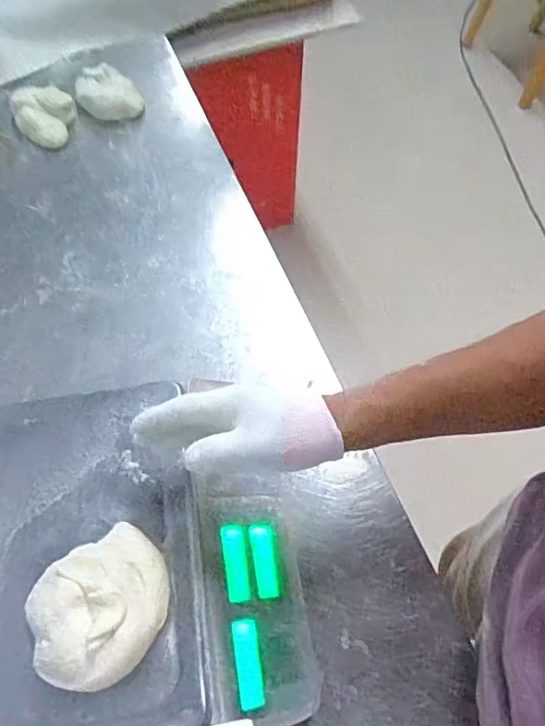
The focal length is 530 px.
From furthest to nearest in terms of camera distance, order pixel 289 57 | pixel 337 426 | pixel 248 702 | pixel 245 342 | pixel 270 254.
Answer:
1. pixel 289 57
2. pixel 270 254
3. pixel 245 342
4. pixel 248 702
5. pixel 337 426

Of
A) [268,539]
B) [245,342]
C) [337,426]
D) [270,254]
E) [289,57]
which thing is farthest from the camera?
[289,57]

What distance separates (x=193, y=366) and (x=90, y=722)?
1.269ft

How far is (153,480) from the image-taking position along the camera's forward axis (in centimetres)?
50.0

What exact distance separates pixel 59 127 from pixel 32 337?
1.346ft

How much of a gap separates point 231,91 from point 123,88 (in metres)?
0.540

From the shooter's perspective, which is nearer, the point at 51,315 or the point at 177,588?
the point at 177,588

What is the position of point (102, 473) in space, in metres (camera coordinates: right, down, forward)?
(-0.162, 0.106, 0.506)

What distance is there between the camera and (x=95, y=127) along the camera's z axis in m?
0.946

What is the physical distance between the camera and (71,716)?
42.1 cm

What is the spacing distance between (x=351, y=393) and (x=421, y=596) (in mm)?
282

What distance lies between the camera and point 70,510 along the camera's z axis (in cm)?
49.3

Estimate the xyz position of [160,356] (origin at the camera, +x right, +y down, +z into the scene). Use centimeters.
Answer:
(-14.7, -0.8, 69.2)

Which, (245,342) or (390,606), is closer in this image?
(390,606)

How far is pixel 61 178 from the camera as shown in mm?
859

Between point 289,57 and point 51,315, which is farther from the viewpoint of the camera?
point 289,57

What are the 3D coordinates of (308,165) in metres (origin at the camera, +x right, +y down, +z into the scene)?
(0.116, -0.643, 1.723)

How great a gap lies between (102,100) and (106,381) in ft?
1.829

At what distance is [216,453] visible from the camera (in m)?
0.393

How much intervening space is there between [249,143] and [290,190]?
25.2 centimetres

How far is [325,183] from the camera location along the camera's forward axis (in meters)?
1.830

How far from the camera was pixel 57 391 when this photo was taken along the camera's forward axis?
675 millimetres

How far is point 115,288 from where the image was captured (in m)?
0.760
